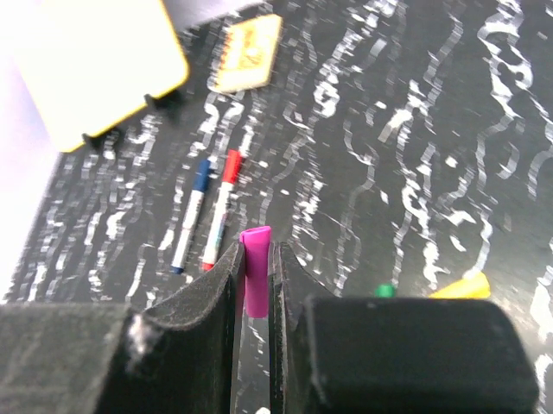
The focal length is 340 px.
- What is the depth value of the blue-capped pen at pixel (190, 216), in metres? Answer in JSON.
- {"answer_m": 0.400}
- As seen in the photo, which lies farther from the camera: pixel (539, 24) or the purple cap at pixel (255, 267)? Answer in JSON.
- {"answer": "pixel (539, 24)"}
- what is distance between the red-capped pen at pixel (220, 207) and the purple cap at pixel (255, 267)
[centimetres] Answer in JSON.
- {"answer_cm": 23.9}
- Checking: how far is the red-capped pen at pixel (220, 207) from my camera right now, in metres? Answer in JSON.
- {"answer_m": 0.378}
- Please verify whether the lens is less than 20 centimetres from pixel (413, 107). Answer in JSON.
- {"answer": false}
